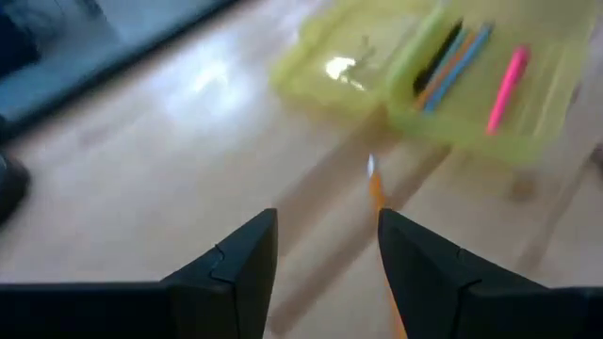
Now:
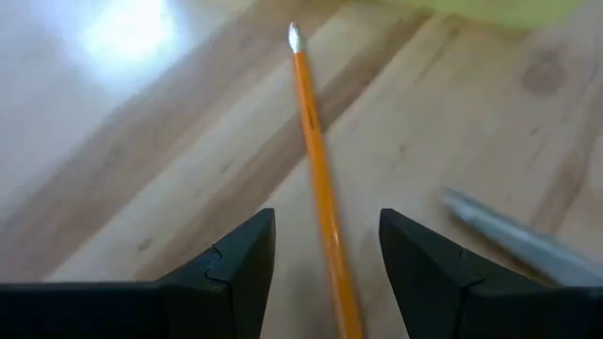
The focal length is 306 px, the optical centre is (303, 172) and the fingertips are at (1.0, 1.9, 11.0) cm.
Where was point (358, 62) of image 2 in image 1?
[407, 180]
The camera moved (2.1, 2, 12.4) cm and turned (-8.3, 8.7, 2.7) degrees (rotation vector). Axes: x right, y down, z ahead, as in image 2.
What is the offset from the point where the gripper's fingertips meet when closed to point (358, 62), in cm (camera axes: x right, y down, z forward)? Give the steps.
Same point in image 1: (407, 180)
Lens distortion: small
Corrected for the turn = (407, 180) rotated by (8.3, -8.7, -2.7) degrees = (357, 132)
Shift in y = 132 − 62 = 70 px
Pixels from centre = 132 − 172 = -40 px
Depth = (focal length × move down − pixels from centre × move ahead) / shift = (306 × 2 − (-40) × 12.4) / 70 = (612 − (-496)) / 70 = 1108 / 70 = 15.8 cm
Right of the camera = (x − centre x) × depth / focal length = (358 − 303) × 15.8 / 306 = 2.8 cm
Down from the camera = (y − centre y) × depth / focal length = (62 − 172) × 15.8 / 306 = -5.7 cm
Offset = (right, down, depth) − fingertips = (2.8, -5.7, 15.8) − (1.0, 1.9, 11.0) = (1.8, -7.6, 4.8) cm
Between the fingers? no
